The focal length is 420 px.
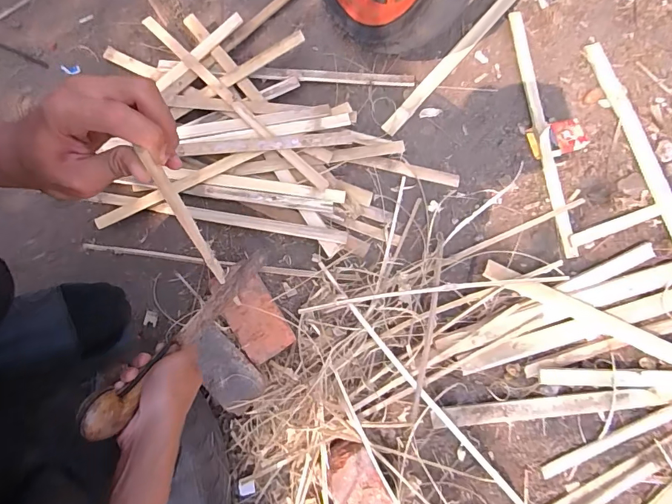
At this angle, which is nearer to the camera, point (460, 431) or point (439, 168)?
point (460, 431)

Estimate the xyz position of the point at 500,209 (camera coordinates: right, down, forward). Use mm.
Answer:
(315, -84, 849)

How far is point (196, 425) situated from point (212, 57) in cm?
67.6

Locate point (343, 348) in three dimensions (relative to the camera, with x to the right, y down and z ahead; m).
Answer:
(0.010, 0.167, 0.748)

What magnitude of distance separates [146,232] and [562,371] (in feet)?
2.585

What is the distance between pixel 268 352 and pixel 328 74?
56.2cm

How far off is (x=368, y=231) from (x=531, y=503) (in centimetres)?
53.4

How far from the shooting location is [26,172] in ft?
0.893

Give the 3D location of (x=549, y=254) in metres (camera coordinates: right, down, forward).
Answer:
(0.395, 0.003, 0.830)

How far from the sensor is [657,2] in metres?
0.967

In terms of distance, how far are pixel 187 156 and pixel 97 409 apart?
0.526 metres

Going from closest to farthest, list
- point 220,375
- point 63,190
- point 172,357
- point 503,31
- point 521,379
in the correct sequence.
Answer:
point 63,190 < point 172,357 < point 220,375 < point 521,379 < point 503,31

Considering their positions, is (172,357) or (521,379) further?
(521,379)

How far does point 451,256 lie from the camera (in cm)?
82.2

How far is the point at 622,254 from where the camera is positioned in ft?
2.777

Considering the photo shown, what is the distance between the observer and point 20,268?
74.5 cm

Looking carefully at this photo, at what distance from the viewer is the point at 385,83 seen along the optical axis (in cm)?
87.5

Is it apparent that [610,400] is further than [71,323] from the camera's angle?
Yes

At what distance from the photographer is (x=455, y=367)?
76.7cm

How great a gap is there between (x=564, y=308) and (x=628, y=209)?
24.3 cm

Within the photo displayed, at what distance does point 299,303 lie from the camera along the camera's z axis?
791 millimetres

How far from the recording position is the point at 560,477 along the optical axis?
2.550 ft

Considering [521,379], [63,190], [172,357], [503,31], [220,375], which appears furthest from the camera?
[503,31]
